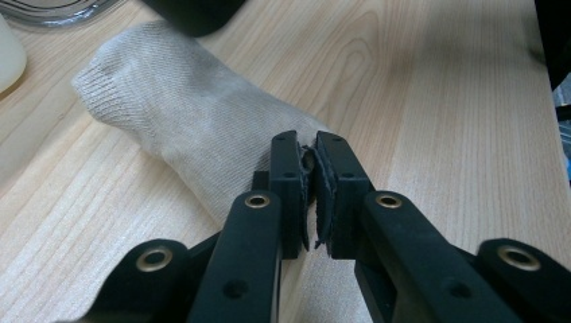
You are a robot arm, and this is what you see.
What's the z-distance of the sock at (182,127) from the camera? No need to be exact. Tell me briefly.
I'd estimate 9cm.

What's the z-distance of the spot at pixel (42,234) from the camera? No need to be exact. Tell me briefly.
I'd estimate 11cm.

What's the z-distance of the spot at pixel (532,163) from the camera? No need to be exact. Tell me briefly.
I'd estimate 14cm.

